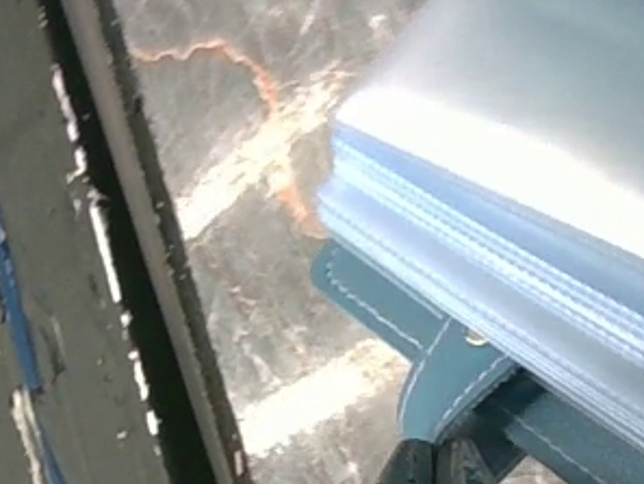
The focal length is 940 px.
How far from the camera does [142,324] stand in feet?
0.939

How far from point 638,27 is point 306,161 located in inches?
4.32

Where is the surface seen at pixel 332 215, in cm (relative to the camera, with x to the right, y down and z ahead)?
(0.2, -0.4, 16.2)

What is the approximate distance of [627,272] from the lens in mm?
116

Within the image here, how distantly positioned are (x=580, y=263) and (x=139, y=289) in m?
0.188

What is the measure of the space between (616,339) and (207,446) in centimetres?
17.2

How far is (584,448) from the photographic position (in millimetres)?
135

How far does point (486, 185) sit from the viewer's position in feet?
0.436

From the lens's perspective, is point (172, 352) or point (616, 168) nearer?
point (616, 168)

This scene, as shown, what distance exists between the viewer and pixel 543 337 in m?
0.126

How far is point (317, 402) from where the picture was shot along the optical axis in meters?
0.228

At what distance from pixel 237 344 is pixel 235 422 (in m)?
0.021

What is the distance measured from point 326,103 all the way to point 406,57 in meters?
0.076

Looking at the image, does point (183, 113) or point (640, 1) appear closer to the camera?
point (640, 1)

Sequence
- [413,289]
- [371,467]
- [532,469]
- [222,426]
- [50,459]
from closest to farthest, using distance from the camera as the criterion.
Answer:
[413,289] < [532,469] < [371,467] < [222,426] < [50,459]

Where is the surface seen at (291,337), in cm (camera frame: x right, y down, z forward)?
(-0.7, 2.4, 23.5)

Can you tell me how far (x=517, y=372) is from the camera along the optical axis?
0.466 ft

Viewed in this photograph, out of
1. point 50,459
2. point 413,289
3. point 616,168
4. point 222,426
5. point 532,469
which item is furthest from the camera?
point 50,459

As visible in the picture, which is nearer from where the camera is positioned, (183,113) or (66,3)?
(183,113)

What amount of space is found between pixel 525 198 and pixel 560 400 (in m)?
0.033

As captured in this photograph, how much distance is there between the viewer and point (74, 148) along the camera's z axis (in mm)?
310

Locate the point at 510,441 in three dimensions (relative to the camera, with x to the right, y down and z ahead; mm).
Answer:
(31, 32, 147)

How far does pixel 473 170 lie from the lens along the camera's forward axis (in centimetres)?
13.5
